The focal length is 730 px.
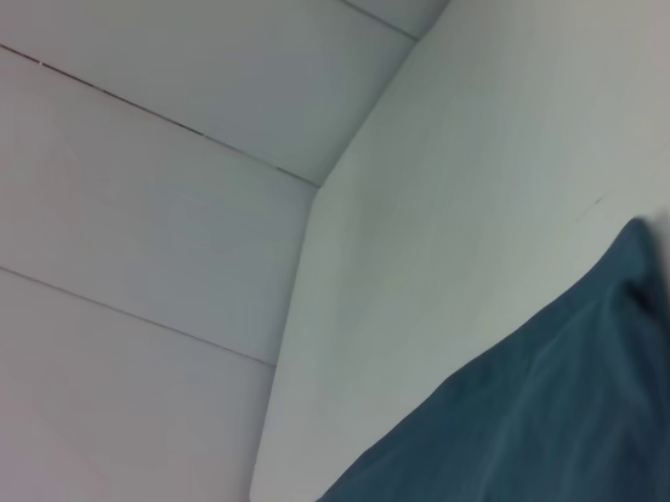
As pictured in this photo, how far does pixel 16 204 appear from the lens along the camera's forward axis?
1.114 m

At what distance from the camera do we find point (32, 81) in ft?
4.023

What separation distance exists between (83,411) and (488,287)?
64.9cm

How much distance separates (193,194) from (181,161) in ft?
0.222

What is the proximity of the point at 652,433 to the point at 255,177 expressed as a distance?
105.7 cm

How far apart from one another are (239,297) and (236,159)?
0.918 feet

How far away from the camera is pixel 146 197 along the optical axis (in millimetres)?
1217

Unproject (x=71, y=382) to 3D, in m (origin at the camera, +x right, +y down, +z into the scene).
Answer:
(-0.358, 0.179, 1.014)

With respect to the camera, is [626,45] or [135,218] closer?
[626,45]

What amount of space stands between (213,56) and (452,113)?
0.506 m

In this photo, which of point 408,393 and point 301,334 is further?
point 301,334

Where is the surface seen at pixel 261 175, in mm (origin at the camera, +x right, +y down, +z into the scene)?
(-134, -139, 1345)

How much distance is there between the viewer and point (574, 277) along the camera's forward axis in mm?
473

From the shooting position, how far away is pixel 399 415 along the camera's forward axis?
2.128 feet

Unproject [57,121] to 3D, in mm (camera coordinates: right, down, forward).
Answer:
(-451, -211, 1215)

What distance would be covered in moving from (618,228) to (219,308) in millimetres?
811

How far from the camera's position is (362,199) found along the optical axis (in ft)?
3.482

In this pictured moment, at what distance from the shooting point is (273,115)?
127.0cm

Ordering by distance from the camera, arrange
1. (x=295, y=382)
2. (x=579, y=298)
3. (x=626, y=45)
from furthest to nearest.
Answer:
(x=295, y=382)
(x=626, y=45)
(x=579, y=298)

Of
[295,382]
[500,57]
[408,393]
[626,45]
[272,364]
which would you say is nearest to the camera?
[626,45]

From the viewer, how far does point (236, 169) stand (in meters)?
1.326

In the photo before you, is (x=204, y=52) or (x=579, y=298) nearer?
(x=579, y=298)

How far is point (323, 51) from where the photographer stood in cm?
115.1
